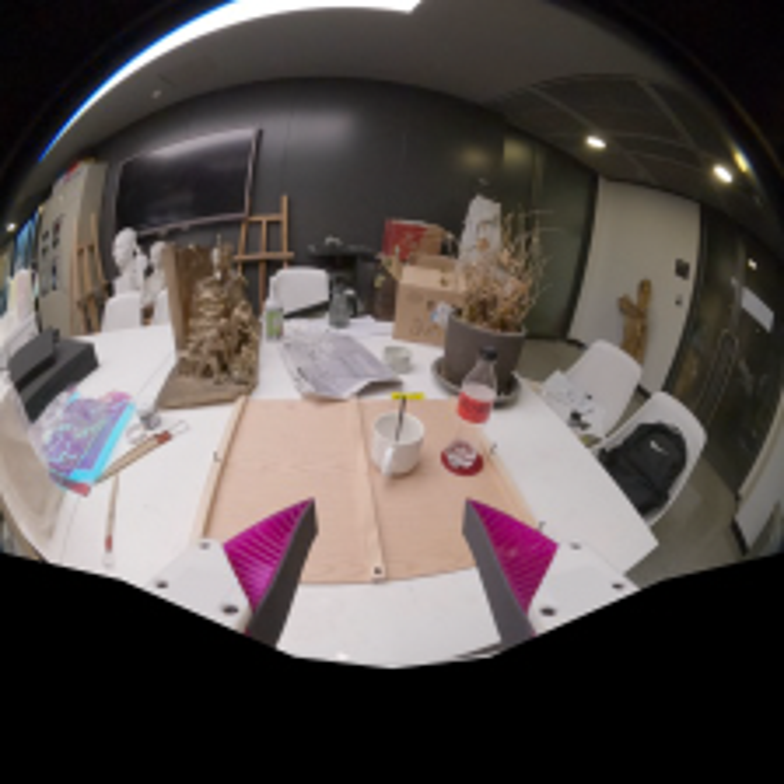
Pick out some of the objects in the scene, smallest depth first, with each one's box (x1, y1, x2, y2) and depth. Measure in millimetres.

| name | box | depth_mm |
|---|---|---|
| white mug | [371, 413, 424, 476] | 490 |
| wooden drawing board | [196, 399, 532, 584] | 559 |
| plastic bottle | [441, 346, 497, 476] | 559 |
| brown sculpture | [158, 245, 259, 410] | 722 |
| newspaper | [280, 332, 402, 399] | 871 |
| plastic bottle | [262, 280, 284, 343] | 944 |
| cardboard box | [392, 256, 466, 346] | 1012 |
| white chair | [564, 340, 640, 434] | 1290 |
| white chair | [154, 290, 172, 326] | 1394 |
| white chair | [270, 266, 329, 315] | 1842 |
| cardboard box | [382, 220, 444, 262] | 2098 |
| brown sculpture | [620, 280, 651, 364] | 2508 |

